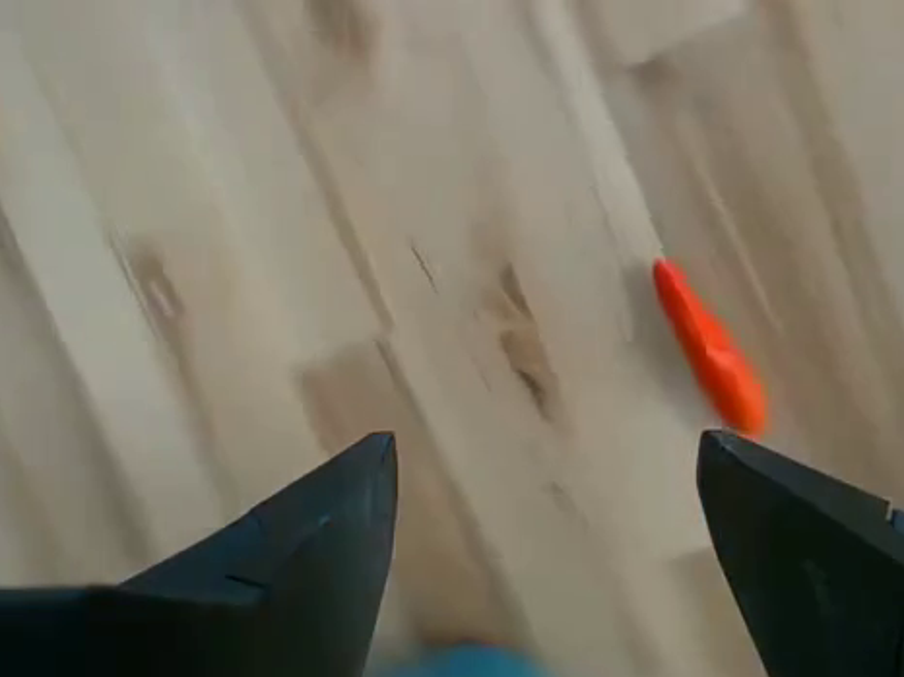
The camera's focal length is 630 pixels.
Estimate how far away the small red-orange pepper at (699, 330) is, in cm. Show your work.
Actual span ≈ 6.1 cm
Edges: (657, 258), (760, 436)
Apparent span = √((760 − 657)² + (436 − 258)²) = 206 px
Distance = focal length × actual span ÷ apparent span = 630 × 6.1 ÷ 206 = 18.7 cm
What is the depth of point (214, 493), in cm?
23.8
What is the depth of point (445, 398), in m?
0.210
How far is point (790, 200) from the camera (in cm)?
17.6
